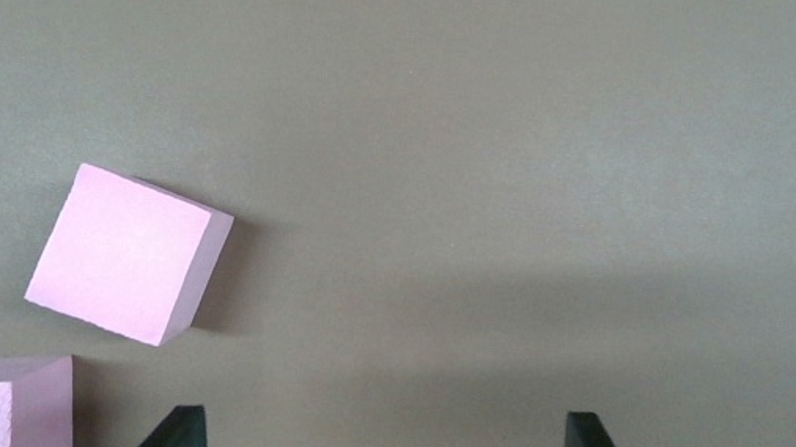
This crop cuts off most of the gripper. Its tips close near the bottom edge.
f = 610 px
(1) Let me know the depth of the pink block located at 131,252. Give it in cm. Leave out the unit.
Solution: 25.8
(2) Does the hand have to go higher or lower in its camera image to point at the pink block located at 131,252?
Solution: up
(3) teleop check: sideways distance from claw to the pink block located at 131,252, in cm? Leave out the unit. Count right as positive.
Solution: -11.4
